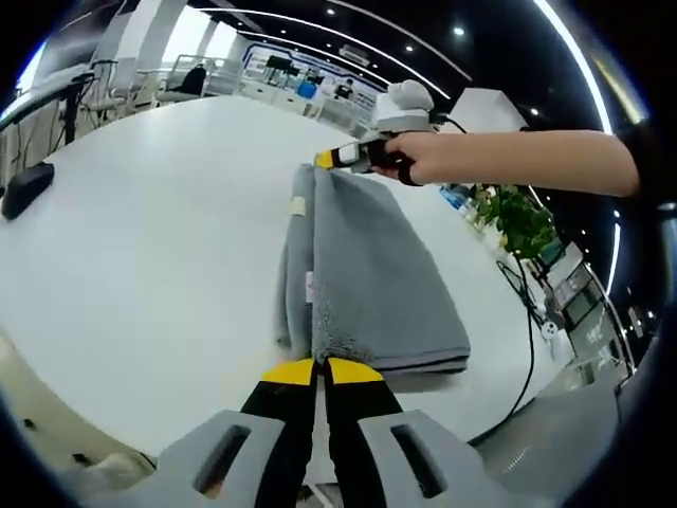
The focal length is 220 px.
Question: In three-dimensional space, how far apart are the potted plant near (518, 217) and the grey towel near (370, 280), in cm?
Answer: 77.8

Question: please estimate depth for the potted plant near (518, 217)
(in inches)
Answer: 23.1

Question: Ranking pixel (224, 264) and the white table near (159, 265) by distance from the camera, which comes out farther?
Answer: pixel (224, 264)

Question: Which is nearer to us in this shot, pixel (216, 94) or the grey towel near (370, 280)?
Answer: grey towel near (370, 280)

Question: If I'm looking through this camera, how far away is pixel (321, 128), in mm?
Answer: 800

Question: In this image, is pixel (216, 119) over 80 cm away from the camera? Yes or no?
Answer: No.

